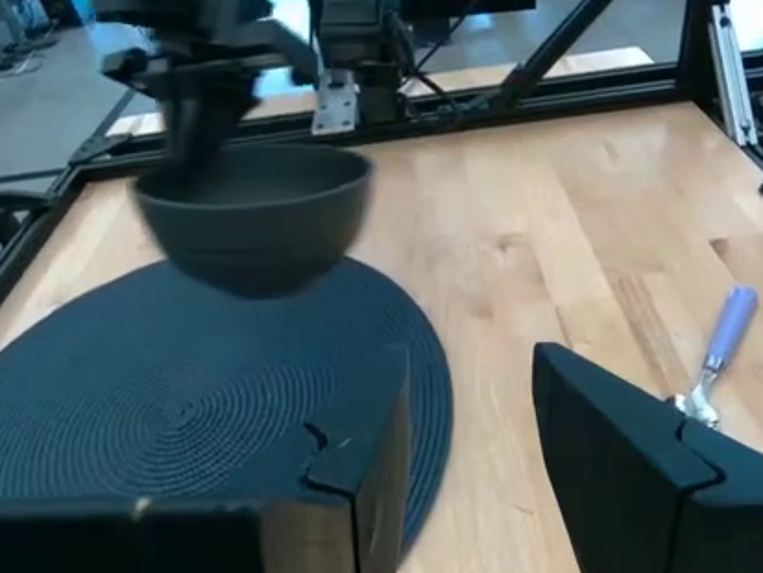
Say right or left: which way should the bowl at [252, 217] move to be centred horizontally in this photo? Answer: Right.
Does the bowl at [252, 217] measure narrower than 0.054 m? Answer: No.
